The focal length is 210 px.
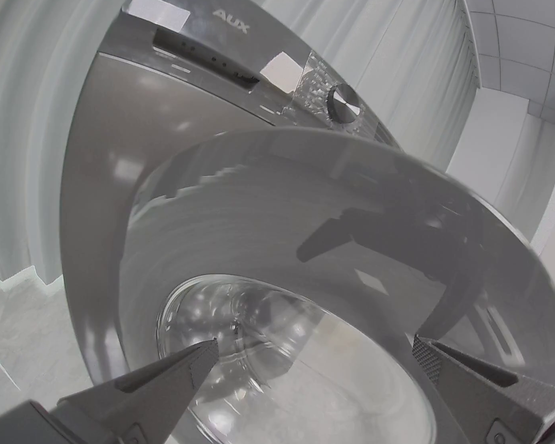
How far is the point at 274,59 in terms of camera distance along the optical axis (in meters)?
0.21

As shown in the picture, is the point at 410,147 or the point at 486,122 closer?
the point at 410,147

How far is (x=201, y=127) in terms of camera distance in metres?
0.21

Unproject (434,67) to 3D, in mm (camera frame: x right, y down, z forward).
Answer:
(1101, -1194, 1059)

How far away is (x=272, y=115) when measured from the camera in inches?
9.52

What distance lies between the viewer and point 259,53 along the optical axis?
195mm

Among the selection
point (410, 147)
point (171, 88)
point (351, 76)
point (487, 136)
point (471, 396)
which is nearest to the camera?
point (471, 396)

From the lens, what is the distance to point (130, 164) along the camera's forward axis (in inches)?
7.67

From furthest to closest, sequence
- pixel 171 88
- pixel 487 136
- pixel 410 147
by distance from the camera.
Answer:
pixel 487 136 > pixel 410 147 > pixel 171 88

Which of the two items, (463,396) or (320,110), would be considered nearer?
(463,396)

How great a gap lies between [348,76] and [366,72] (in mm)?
129

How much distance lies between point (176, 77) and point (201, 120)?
53mm

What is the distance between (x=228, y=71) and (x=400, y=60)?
4.240 ft

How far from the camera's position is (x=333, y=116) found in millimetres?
274

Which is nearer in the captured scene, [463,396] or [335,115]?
[463,396]

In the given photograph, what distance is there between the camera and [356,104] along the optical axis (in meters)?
0.28

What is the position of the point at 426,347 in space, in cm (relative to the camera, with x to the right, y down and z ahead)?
(6.8, 5.9, 7.0)

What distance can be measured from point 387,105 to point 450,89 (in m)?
1.10

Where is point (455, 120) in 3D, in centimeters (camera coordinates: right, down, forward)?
(180.9, -112.1, 157.0)

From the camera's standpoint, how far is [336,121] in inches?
10.99

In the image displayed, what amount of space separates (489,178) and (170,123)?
9.270ft

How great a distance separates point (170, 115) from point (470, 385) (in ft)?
0.93

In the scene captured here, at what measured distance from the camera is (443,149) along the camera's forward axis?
1650mm
